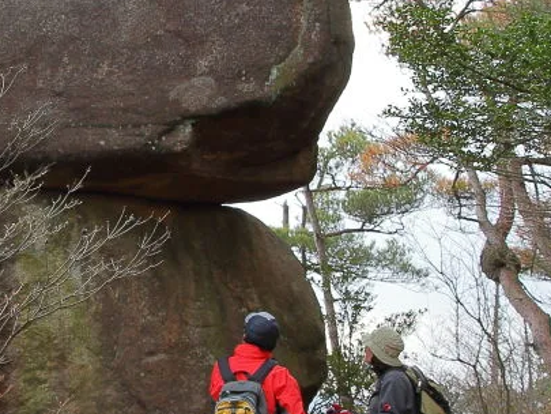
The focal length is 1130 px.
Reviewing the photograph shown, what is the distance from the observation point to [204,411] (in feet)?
24.3

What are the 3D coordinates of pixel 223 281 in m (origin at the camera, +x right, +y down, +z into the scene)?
(-0.37, 0.52, 7.98)

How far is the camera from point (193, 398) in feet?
24.3

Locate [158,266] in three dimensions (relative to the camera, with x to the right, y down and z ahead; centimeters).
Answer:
(-79, 40, 758)

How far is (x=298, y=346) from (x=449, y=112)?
2085mm

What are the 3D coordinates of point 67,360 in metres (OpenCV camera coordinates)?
(-1.30, 0.96, 7.00)

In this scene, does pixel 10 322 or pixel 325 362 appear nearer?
pixel 10 322

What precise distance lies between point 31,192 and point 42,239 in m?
1.01

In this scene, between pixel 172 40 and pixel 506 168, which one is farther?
pixel 506 168

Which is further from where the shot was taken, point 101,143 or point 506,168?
point 506,168

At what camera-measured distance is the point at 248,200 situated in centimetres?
822

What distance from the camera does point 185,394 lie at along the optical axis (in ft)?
24.2

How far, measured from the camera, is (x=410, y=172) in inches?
479

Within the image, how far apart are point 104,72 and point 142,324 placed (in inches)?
65.2

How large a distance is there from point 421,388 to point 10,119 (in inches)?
120

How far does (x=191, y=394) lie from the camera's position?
7.40 meters

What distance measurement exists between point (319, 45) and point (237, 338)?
2063 millimetres

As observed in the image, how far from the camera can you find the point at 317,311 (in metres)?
8.64

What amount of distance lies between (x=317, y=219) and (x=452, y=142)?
500 centimetres

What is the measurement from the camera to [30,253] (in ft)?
23.2

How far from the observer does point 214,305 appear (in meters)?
7.79
